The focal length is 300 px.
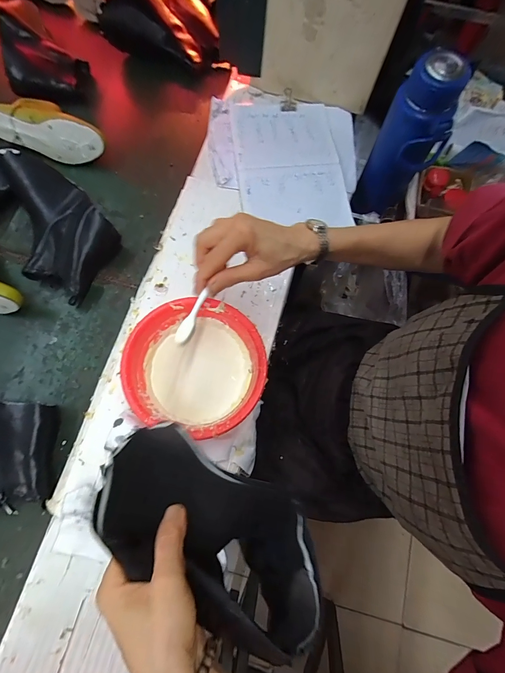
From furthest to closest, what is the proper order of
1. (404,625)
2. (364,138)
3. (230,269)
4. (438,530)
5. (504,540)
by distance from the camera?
(404,625) > (364,138) > (230,269) > (438,530) > (504,540)

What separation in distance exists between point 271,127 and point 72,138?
386 mm

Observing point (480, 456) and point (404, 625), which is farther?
point (404, 625)

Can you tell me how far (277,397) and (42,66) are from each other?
2.765 ft

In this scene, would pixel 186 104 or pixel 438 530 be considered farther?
pixel 186 104

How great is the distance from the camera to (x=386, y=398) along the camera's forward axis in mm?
319

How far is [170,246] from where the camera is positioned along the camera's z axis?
0.532 metres

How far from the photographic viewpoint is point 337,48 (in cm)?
55.4

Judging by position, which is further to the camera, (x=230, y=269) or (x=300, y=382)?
(x=300, y=382)

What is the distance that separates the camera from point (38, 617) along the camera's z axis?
0.381 metres

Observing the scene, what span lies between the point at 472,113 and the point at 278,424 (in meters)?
0.725

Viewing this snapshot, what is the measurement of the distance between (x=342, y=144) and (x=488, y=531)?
26.84 inches

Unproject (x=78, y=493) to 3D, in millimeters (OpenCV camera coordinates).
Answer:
(-226, 205, 390)

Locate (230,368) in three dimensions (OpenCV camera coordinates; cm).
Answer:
(-3.4, 5.1, 47.2)

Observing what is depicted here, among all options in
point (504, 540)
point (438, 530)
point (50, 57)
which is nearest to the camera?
point (504, 540)

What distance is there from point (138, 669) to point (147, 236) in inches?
22.30

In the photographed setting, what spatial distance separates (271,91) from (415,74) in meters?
0.302

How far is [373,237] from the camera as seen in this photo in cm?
37.9

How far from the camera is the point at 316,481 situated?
1.564ft

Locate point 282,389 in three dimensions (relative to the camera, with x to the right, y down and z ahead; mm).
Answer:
(56, 98, 549)

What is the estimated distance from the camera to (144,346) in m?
0.427

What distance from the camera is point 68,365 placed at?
1.656ft

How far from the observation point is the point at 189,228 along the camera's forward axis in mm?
546
